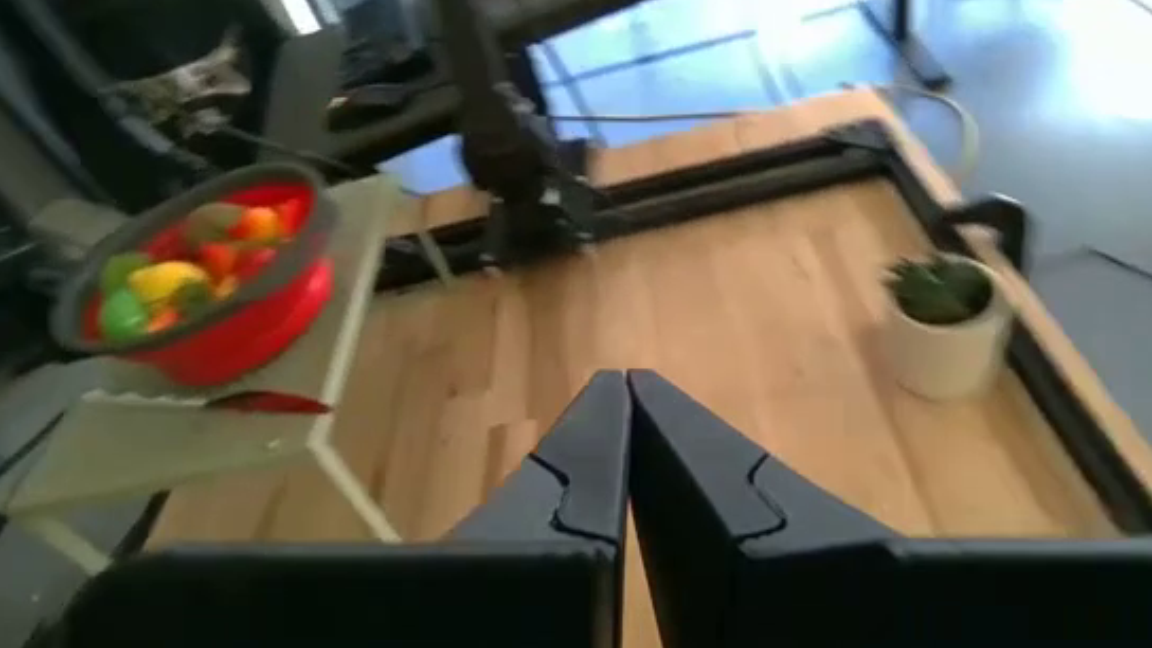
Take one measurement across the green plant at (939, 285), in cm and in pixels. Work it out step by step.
Real size ≈ 4.9 cm
Edge pixels: (939, 255), (939, 325)
Size in pixels = 325 − 255 = 70 px
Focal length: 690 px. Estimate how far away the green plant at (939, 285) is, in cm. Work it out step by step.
Distance from the camera = focal length × real size / size in pixels = 690 × 4.9 / 70 = 48.3 cm
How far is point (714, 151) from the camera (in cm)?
80.2
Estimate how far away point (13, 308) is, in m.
0.781
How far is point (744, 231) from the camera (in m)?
0.688
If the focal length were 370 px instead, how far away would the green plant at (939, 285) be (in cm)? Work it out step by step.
Distance from the camera = focal length × real size / size in pixels = 370 × 4.9 / 70 = 25.9 cm
